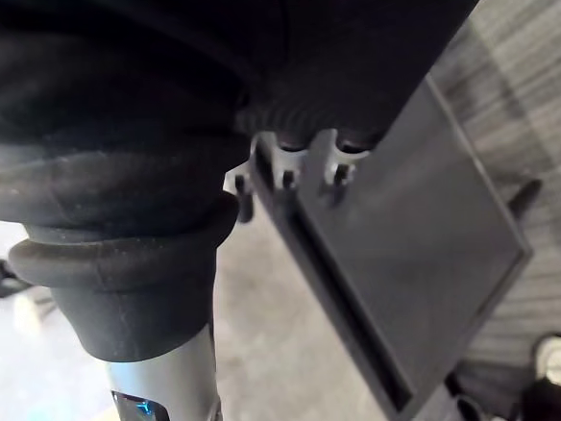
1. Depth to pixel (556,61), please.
48.8 centimetres
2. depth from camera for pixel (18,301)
52.0 centimetres
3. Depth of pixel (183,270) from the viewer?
6.0 centimetres
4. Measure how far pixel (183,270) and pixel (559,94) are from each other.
68.2 centimetres
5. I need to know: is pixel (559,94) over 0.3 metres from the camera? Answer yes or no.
yes
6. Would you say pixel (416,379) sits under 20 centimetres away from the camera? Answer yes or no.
no
